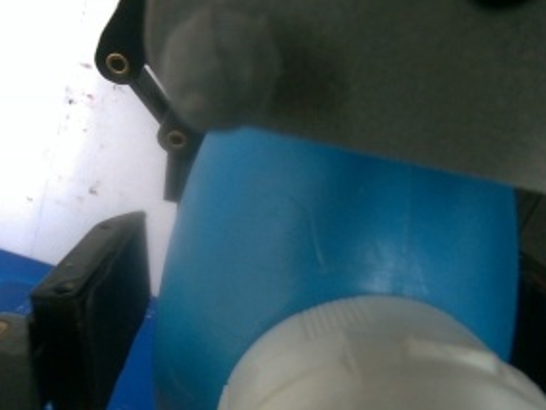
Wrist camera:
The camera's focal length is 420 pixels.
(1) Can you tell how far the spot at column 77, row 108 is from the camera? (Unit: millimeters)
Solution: approximately 335 mm
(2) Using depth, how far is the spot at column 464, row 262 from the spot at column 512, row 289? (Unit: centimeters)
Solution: approximately 1.4 cm
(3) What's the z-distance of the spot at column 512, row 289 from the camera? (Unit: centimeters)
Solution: approximately 8.0 cm
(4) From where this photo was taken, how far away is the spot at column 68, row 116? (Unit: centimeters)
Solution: approximately 33.7 cm
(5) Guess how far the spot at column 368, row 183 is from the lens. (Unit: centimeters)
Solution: approximately 7.1 cm
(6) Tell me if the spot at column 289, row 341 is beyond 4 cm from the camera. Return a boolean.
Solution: true
